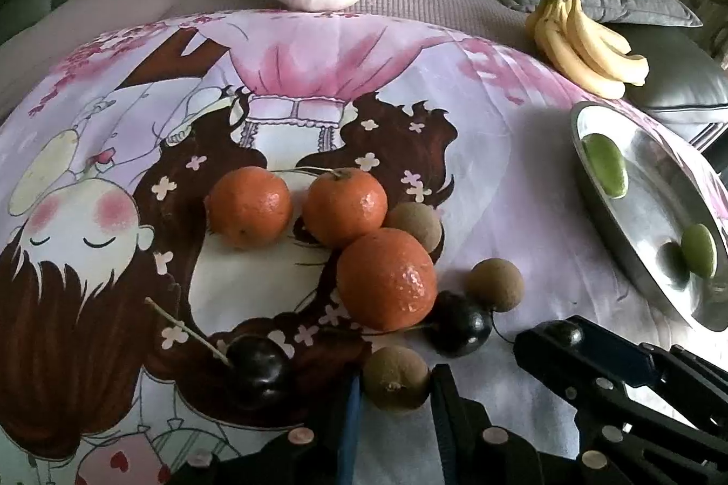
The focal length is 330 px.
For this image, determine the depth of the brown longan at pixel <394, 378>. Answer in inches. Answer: 4.5 in
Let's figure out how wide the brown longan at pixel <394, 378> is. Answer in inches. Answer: 1.0 in
